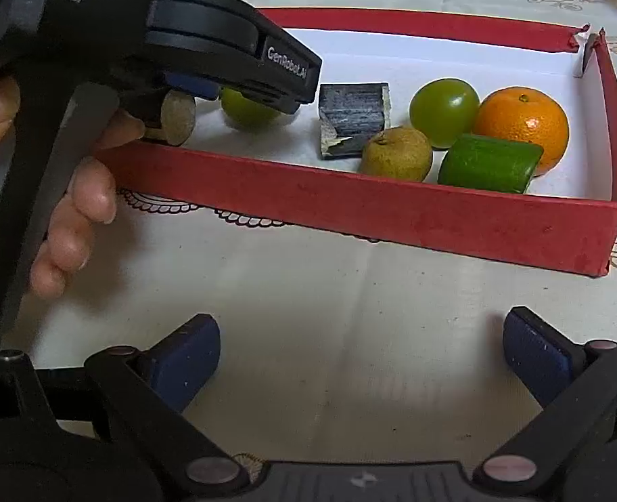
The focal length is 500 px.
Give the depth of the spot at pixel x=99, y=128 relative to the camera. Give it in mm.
154 millimetres.
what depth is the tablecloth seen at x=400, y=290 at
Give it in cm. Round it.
18 centimetres.
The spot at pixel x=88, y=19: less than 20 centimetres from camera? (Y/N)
Y.
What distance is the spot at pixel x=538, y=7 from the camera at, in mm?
422 millimetres.
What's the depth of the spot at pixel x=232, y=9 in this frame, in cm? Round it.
13 centimetres.
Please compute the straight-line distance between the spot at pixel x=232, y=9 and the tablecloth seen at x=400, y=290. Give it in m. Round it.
0.11 metres.
